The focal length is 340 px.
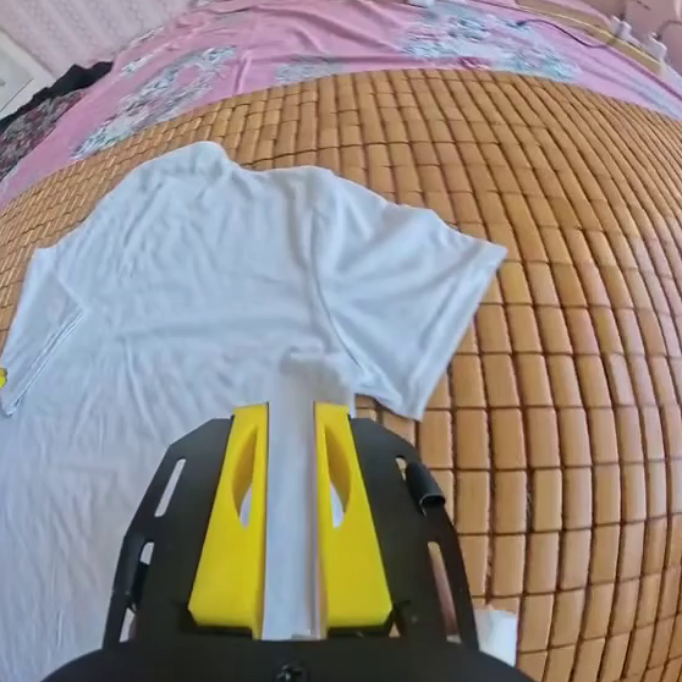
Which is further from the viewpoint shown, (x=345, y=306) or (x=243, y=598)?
(x=345, y=306)

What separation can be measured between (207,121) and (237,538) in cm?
51.1

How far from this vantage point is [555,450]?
187 mm

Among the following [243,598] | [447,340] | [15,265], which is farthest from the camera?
[15,265]

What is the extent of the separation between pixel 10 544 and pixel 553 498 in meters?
0.474

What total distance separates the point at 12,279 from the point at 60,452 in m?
0.333

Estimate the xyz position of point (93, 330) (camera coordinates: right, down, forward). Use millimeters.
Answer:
(-241, -19, 282)

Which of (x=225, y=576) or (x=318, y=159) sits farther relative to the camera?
(x=318, y=159)

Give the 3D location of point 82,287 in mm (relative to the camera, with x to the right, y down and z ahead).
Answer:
(-281, -71, 311)

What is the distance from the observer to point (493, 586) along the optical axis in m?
0.158

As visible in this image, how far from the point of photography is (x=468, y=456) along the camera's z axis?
0.635 feet

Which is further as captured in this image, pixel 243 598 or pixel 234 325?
pixel 234 325

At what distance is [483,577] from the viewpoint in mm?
161

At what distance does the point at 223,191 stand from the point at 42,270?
26.3 cm

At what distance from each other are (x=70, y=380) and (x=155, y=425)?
126mm

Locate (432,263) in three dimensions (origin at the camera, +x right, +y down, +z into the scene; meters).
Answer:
(0.068, -0.059, 0.254)

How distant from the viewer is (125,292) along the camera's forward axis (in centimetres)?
29.5

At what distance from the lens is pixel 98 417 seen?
0.240 m

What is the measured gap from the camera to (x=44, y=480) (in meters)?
0.219

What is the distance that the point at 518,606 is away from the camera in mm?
150

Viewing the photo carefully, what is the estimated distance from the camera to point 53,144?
22.19 inches

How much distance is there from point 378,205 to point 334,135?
129mm

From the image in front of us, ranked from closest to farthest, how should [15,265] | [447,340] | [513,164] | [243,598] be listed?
[243,598], [447,340], [513,164], [15,265]
